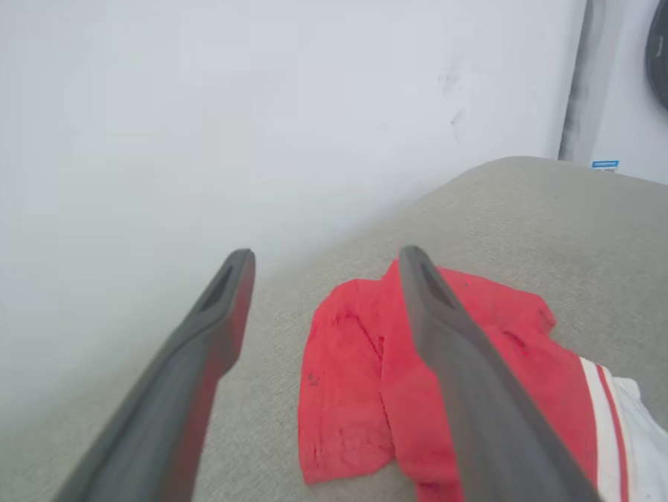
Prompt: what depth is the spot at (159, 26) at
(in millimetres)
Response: about 394 mm

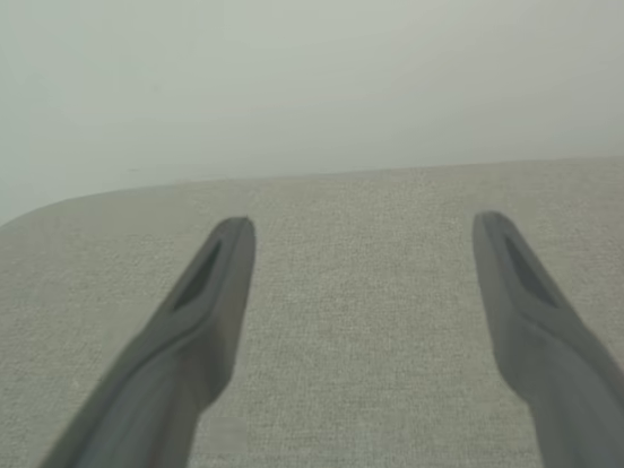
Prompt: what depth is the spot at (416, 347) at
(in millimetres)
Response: about 293 mm

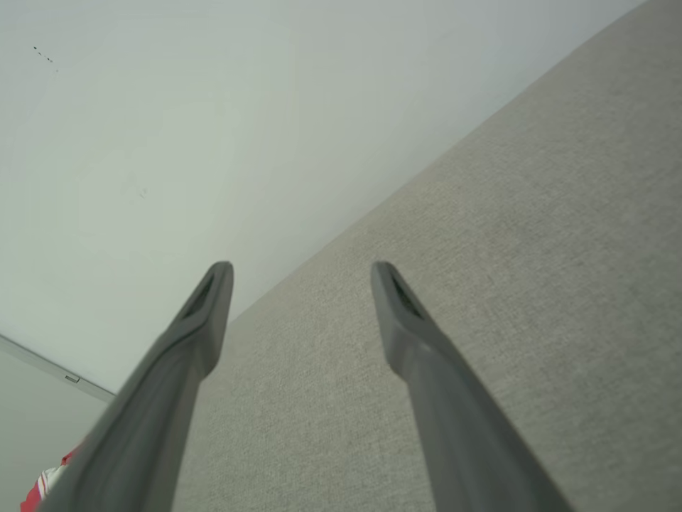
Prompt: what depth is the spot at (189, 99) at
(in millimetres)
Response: about 550 mm

